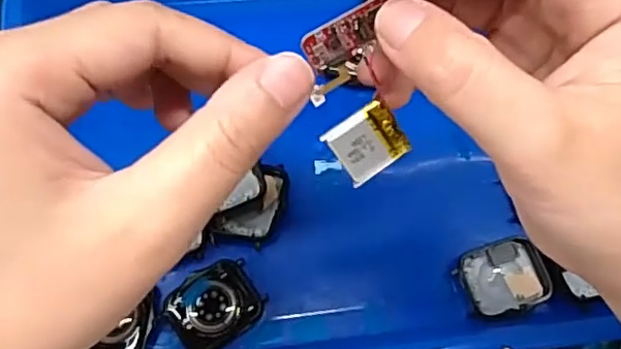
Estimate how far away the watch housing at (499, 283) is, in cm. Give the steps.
Edge pixels: (466, 294), (545, 265)
Physical size: about 4.3 cm
Size in pixels = sqrt((545 - 466)^2 + (294 - 265)^2) = 84 px
Focal length: about 610 px
Distance = focal length * physical size / size in pixels = 610 * 4.3 / 84 = 31.2 cm
